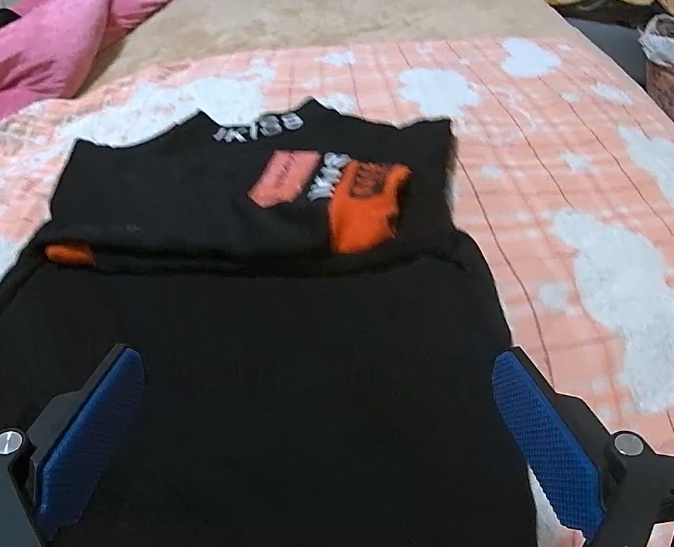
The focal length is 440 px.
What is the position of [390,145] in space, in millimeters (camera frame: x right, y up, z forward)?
(48, 112, 372)

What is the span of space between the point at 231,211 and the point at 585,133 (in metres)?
0.361

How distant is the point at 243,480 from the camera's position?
20.1 cm

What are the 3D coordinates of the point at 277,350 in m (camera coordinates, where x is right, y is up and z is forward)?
(-0.035, -0.046, 0.254)

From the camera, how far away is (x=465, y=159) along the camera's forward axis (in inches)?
14.56

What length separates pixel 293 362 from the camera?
246 millimetres

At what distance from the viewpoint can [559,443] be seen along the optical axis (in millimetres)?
77

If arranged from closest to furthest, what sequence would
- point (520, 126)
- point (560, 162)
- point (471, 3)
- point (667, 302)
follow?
1. point (667, 302)
2. point (560, 162)
3. point (520, 126)
4. point (471, 3)

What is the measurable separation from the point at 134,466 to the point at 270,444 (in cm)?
8.0

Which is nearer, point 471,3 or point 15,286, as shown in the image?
point 15,286

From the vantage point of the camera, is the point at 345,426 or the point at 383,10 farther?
the point at 383,10

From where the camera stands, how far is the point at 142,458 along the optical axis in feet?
0.693

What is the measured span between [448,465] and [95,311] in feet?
0.858

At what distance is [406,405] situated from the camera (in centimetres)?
21.7

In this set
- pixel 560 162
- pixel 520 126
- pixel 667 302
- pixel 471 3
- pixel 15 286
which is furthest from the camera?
pixel 471 3

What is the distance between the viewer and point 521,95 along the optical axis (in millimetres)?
448

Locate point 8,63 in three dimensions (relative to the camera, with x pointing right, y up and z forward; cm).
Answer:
(-58.7, 35.8, 54.0)

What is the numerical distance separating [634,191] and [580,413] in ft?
1.104

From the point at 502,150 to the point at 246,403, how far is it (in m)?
0.313

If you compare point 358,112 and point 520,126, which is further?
point 358,112

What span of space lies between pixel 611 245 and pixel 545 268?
6.7 cm

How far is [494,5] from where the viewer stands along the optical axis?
72.3 centimetres

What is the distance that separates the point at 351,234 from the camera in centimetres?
30.0
